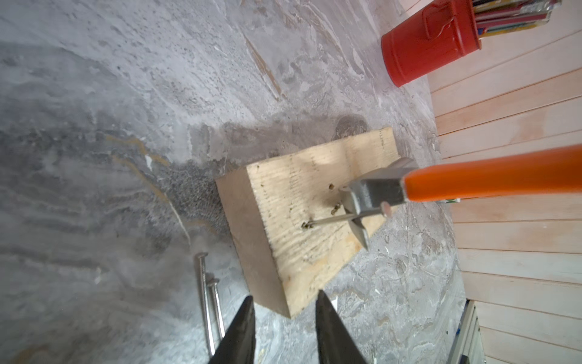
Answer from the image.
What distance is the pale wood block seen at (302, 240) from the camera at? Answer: 11.6 centimeters.
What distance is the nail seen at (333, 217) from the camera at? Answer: 12.5 centimeters.
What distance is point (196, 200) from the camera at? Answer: 11.9 centimeters.
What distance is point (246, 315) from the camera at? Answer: 7.8 centimeters.
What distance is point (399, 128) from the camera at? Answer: 35.5 centimeters.
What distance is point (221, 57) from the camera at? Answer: 14.2 centimeters.
